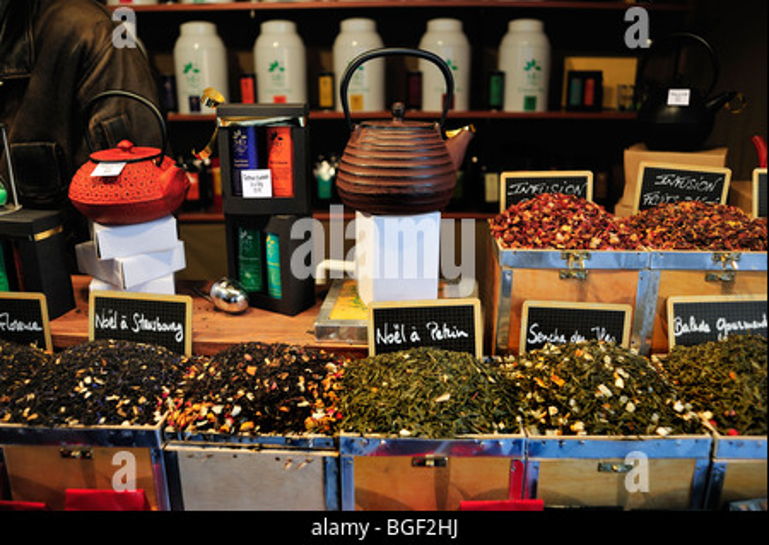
I'd like to know the width of the black teapot on shelf seen at (679, 99). I need it in meters. Round it.
Answer:
~0.2 m
How much distance lies between the black teapot on shelf seen at (679, 99) and the white cardboard box seen at (130, 265), point to point, in meters? Round it.
Answer:
~1.1 m
Before the grasp: does the brown cast iron teapot seen at (399, 154) fit within a 0.26 m grip aperture? Reply YES or NO.
Answer:
YES
Which is closer to the camera if you compare the black teapot on shelf seen at (679, 99) and the tea display bin seen at (429, 472)?
Answer:
the tea display bin
Can you estimate how wide the red teapot seen at (129, 178) actually is, in meters? Round it.
Answer:
~0.2 m
How far apart are the red teapot seen at (129, 178) and the brown cast iron teapot seen at (399, 154) in real space, point to point, in meters? Round it.
Answer:
~0.4 m
